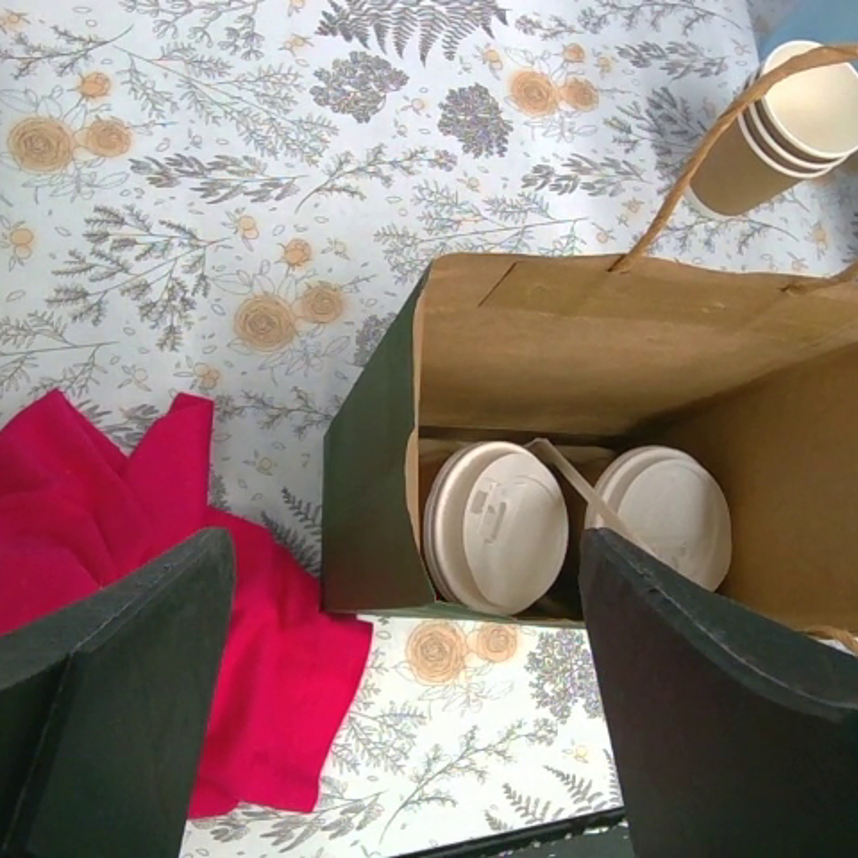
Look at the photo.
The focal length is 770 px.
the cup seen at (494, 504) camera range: 0.38 meters
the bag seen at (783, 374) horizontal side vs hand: right
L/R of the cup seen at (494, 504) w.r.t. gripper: right
